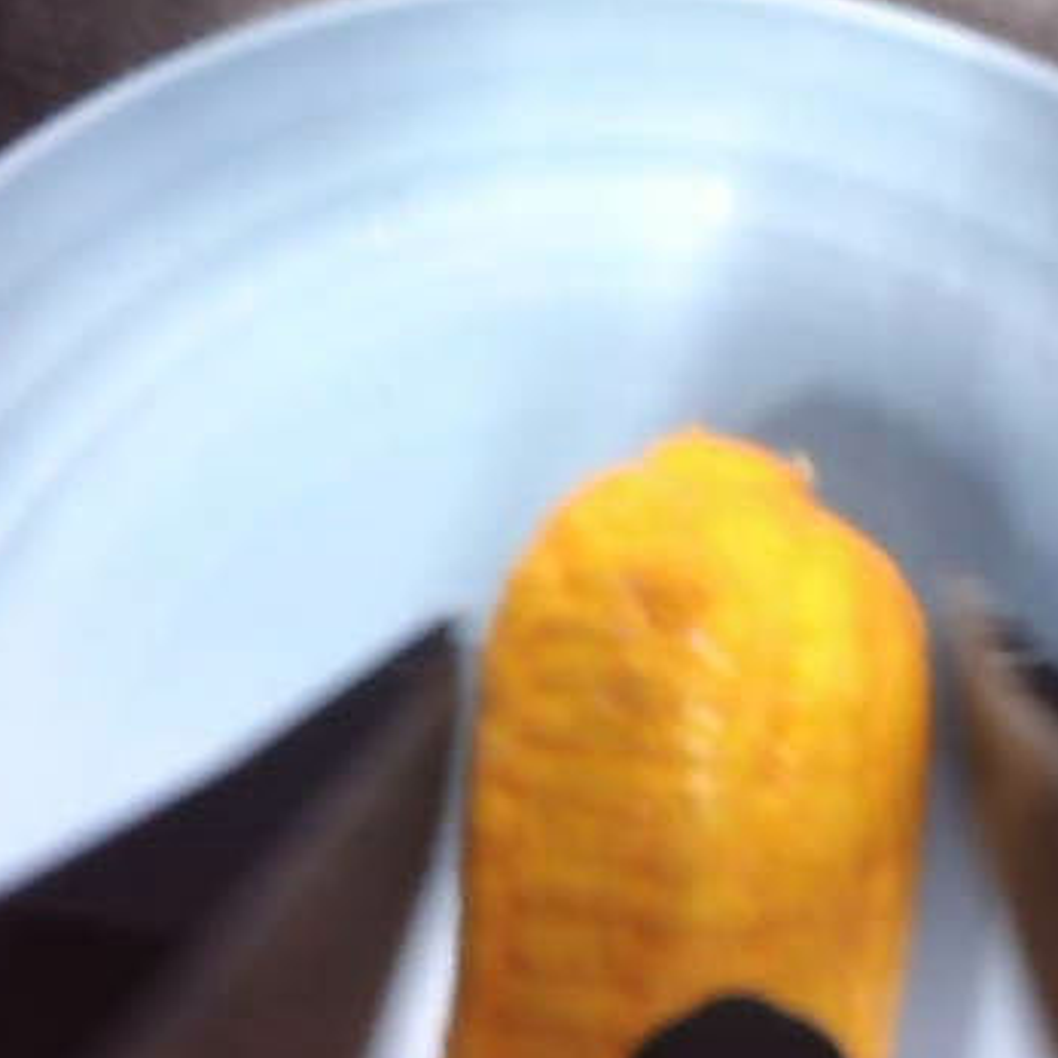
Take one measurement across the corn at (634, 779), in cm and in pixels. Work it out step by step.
Physical size ~ 3.7 cm
Opposite edges: (472, 763), (924, 809)
Apparent size = sqrt((924 - 472)**2 + (809 - 763)**2) = 454 px
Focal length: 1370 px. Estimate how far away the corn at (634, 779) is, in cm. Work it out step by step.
Distance from the camera = focal length * physical size / apparent size = 1370 * 3.7 / 454 = 11.2 cm
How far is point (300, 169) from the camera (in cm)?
15.0
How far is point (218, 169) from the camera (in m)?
0.15
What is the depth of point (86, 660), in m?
0.15
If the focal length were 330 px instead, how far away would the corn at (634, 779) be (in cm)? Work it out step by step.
Distance from the camera = focal length * physical size / apparent size = 330 * 3.7 / 454 = 2.7 cm
